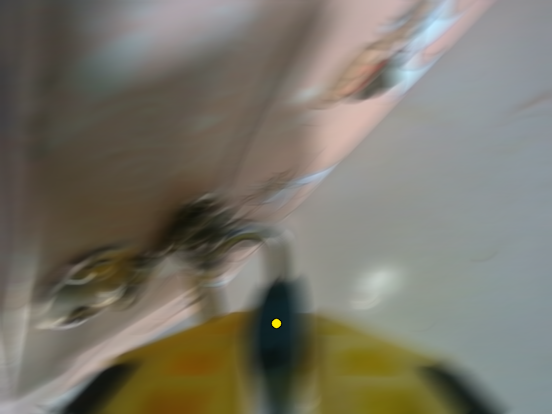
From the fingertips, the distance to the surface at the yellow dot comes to 2 centimetres.
